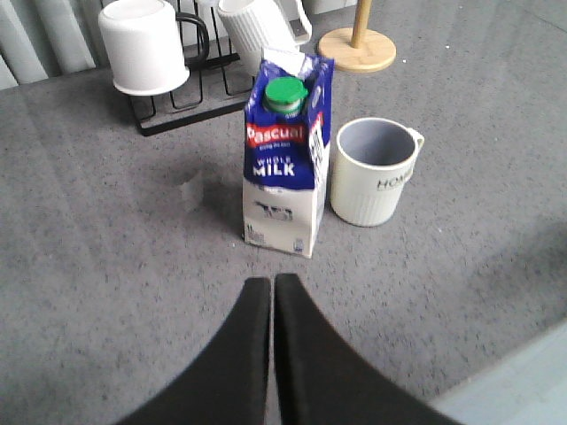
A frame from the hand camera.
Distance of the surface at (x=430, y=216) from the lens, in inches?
Around 19.2 in
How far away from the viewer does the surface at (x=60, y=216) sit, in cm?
Around 49.6 cm
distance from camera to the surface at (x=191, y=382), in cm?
Around 6.8 cm
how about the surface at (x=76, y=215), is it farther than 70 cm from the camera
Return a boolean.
False
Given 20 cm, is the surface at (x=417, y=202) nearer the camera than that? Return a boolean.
False
